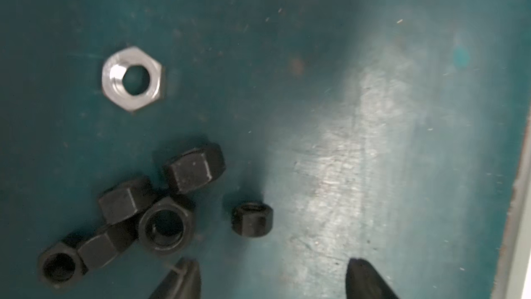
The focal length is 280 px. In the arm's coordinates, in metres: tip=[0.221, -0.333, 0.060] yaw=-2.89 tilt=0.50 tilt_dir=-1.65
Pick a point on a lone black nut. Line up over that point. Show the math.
Lone black nut: at (252, 219)
Where the gripper would land: (261, 235)
Gap right in the image ~ -0.004 m
Gap up in the image ~ 0.007 m
Image right, in the arm's axes = (cos(yaw), sin(yaw)) = (cos(-2.89), sin(-2.89)) = (-0.969, -0.249)
Image up, in the arm's axes = (-sin(yaw), cos(yaw)) = (0.249, -0.969)
Move = gap right * image right + gap up * image up = -0.004 * (-0.969, -0.249) + 0.007 * (0.249, -0.969) = (0.006, -0.006) m
Goal = tip + move = (0.221, -0.333) + (0.006, -0.006) = (0.227, -0.339) m
Distance to move = sqrt(0.006**2 + (-0.006)**2) = 0.008 m
Already lined up (within 0.02 m)? 0.008 < 0.02, so yes
